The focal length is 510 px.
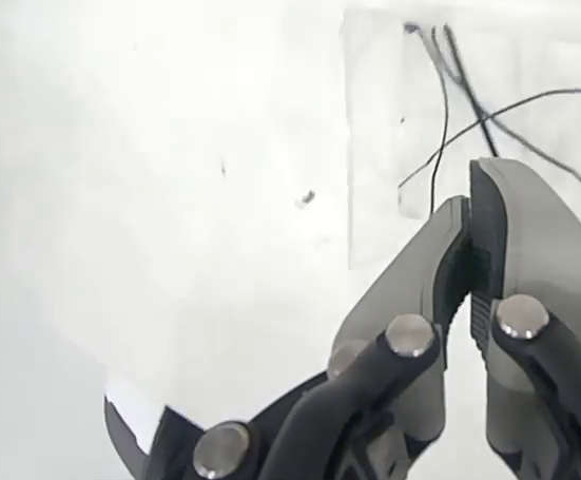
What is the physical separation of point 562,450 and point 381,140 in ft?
0.47

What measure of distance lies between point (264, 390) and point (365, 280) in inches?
4.38

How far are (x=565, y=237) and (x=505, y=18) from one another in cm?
8.9

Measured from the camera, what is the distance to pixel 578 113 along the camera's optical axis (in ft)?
0.48

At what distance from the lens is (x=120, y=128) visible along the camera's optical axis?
0.26 meters

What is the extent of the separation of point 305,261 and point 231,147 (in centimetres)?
6.0

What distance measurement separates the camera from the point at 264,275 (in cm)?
26.1

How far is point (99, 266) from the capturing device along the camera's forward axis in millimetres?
326

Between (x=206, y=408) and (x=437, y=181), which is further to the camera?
(x=206, y=408)

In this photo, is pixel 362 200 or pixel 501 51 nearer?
pixel 501 51

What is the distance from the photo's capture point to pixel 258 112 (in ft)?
0.71

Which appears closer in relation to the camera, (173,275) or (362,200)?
(362,200)

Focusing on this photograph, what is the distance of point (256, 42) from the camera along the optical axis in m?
0.20

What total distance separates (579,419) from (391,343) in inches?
1.26

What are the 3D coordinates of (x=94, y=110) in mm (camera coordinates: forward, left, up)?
(268, 89, 61)

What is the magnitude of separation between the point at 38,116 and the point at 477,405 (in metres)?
0.26

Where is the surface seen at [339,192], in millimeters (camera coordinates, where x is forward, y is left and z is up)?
(214, -21, 19)

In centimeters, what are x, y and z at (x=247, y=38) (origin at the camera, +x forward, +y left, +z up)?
(20.3, 1.6, 7.7)

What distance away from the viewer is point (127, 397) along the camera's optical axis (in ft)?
1.25

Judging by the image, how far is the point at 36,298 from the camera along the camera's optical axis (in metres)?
0.38

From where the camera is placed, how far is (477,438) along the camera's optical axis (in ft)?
0.80

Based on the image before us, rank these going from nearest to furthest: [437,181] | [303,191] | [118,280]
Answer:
[437,181], [303,191], [118,280]

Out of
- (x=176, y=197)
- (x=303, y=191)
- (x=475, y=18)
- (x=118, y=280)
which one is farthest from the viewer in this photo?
(x=118, y=280)
